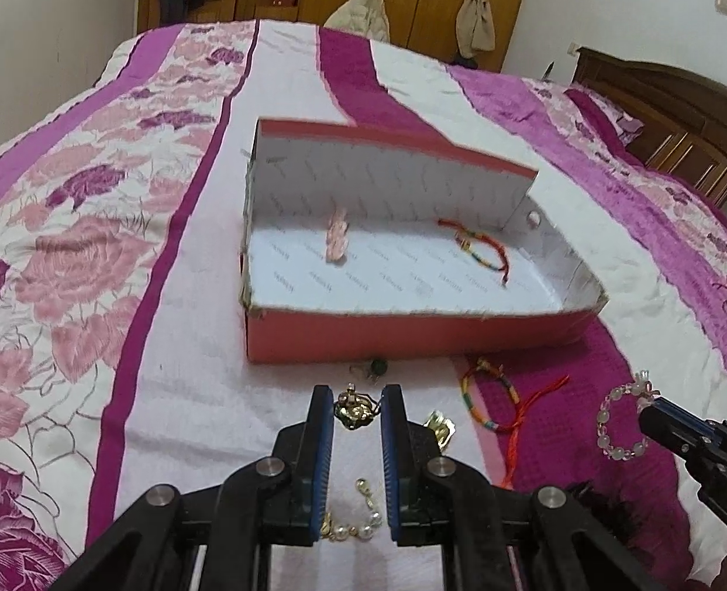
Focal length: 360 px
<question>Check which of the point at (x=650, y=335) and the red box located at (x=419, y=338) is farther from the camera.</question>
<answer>The point at (x=650, y=335).</answer>
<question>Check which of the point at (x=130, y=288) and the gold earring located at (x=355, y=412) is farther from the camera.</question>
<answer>The point at (x=130, y=288).</answer>
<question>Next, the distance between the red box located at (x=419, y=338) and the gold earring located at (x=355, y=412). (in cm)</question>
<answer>roughly 9.1 cm</answer>
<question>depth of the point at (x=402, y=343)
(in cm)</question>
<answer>I'd estimate 20.5 cm.</answer>
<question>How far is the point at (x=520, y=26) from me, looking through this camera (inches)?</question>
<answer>About 77.5 in from the camera.</answer>
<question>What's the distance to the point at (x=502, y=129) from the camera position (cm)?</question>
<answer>It's roughly 81.7 cm from the lens.</answer>
